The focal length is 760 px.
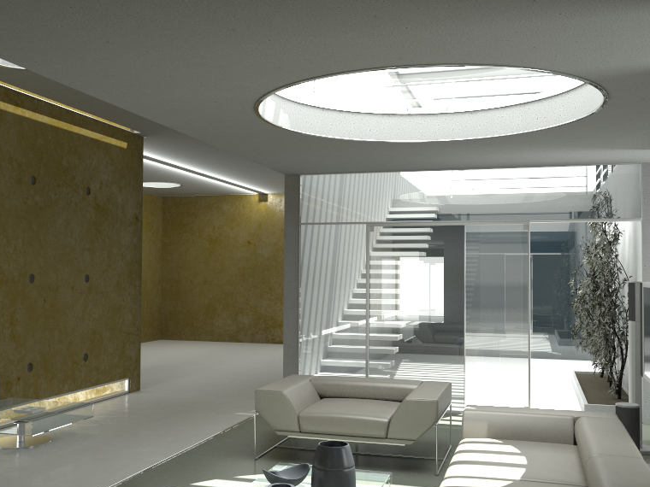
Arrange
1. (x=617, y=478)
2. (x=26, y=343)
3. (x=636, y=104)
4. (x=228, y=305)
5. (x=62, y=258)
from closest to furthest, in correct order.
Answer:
(x=617, y=478) < (x=636, y=104) < (x=26, y=343) < (x=62, y=258) < (x=228, y=305)

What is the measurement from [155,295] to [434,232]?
9945 mm

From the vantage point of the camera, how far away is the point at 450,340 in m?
8.41

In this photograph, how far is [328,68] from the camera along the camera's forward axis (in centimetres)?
441

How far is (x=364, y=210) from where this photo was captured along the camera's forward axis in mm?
8769

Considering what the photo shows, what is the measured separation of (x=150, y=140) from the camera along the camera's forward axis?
33.2 feet

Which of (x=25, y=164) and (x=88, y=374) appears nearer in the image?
(x=25, y=164)

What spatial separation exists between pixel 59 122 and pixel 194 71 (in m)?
4.18

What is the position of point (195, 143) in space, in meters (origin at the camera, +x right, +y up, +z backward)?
(-1.77, 1.37, -10.32)

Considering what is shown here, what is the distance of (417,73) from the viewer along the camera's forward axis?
5.56 m

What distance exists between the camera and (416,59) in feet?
13.9

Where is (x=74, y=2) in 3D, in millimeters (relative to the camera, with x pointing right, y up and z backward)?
(-1102, 1064, -3313)

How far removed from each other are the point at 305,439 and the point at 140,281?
3.81 m

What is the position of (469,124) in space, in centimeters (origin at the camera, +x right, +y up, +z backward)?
(125, 103, -662)

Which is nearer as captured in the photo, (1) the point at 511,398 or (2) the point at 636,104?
(2) the point at 636,104

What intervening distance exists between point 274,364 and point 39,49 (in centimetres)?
924

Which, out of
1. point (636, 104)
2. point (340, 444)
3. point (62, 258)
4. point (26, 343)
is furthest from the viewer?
point (62, 258)

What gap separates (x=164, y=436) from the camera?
22.8ft

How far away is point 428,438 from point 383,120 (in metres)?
2.95

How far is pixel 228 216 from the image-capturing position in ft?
55.4

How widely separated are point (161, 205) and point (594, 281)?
10373 mm

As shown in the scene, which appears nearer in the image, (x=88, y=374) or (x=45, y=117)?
(x=45, y=117)

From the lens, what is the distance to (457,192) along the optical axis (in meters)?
8.50
